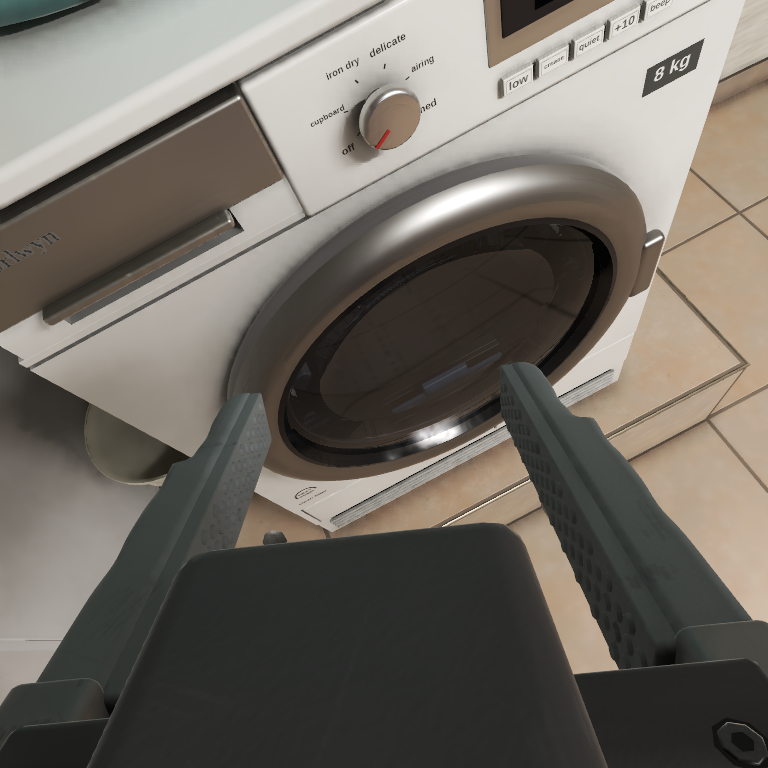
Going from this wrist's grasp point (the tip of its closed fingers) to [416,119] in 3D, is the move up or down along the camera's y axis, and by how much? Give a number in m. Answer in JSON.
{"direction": "up", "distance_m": 0.170}

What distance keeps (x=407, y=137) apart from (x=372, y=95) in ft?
0.12

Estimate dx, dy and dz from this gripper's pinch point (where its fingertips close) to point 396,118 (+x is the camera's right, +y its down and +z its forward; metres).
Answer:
(0.008, -0.167, 0.169)

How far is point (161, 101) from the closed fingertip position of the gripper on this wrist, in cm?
23.5

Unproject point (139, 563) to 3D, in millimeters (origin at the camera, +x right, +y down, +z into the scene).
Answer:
(-44, 32, 99)

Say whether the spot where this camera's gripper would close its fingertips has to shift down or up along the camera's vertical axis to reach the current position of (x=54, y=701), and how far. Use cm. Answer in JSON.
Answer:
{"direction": "down", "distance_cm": 3.5}

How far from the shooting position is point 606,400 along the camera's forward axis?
1.03m

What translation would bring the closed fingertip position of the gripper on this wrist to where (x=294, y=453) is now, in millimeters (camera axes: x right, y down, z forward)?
(-100, 72, 454)

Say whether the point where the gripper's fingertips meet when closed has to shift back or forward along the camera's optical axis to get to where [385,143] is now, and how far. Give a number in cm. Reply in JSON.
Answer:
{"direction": "forward", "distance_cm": 18.0}

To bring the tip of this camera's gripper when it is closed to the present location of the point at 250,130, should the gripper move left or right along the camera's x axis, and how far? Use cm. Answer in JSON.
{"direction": "left", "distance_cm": 7.8}

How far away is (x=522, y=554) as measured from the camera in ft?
0.15

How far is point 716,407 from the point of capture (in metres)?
1.23

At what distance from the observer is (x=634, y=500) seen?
9.9 cm

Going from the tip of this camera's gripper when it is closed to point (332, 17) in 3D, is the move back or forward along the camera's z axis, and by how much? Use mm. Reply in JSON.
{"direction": "forward", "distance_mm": 131}

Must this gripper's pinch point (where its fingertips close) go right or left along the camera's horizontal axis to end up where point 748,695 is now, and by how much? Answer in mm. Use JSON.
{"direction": "right", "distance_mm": 36}

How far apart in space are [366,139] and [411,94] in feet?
0.12

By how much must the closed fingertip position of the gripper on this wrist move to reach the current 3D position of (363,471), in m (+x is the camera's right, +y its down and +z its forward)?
(-0.027, 0.111, 0.574)

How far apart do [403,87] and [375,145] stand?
0.120ft

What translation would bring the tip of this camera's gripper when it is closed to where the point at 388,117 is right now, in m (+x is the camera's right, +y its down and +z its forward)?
(0.003, -0.167, 0.166)

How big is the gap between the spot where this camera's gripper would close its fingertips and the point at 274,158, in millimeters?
244
